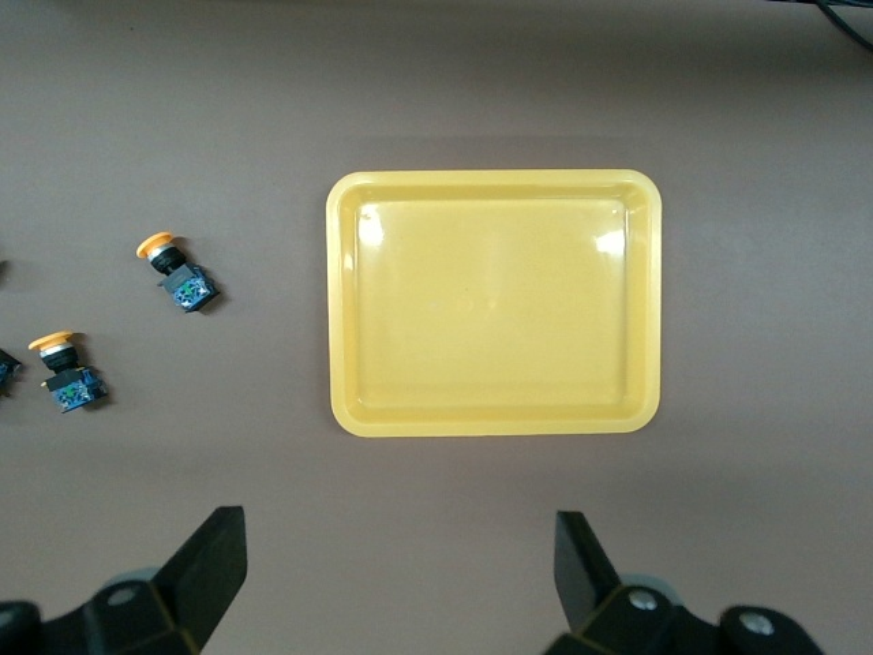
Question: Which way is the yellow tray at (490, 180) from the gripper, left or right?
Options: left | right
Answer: right

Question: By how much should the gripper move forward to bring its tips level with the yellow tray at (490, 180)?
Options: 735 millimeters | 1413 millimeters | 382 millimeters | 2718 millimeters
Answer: 382 millimeters

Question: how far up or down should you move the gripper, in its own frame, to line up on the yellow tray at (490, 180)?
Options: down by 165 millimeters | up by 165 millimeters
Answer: up by 165 millimeters

